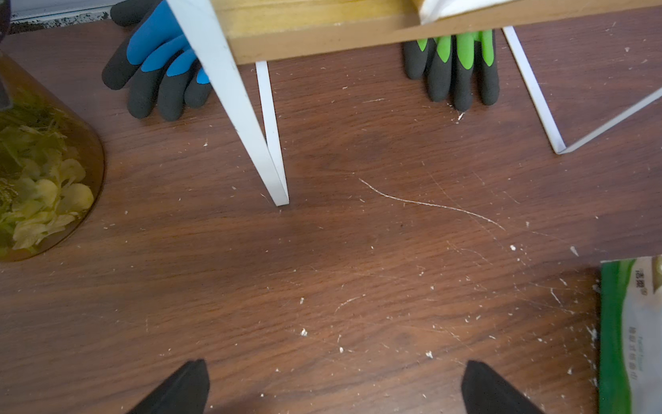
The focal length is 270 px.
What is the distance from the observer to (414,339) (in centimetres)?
22.1

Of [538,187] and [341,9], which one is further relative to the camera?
[538,187]

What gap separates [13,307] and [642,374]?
0.491 m

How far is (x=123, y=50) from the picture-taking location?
0.253m

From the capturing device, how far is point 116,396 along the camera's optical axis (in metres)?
0.200

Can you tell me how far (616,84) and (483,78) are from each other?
0.526 feet

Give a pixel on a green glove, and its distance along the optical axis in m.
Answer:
[454, 68], 0.280 m

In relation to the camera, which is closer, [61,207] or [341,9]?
[341,9]

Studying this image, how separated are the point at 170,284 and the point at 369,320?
0.170 metres

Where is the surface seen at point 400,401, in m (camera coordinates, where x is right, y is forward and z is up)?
(0.055, 0.208, -0.143)

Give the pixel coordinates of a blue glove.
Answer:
(158, 59)

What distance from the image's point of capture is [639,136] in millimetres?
287

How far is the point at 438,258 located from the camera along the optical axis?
0.790 ft

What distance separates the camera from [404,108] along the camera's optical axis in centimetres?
28.3

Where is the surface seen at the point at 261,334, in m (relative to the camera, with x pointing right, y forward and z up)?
(-0.057, 0.217, -0.098)

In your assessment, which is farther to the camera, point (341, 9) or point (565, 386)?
point (565, 386)

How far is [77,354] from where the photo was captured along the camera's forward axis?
8.16 inches

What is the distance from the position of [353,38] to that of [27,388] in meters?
0.322

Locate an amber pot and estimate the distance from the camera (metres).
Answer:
(21, 171), 0.188 metres

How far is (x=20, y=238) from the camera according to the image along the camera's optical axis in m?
0.205
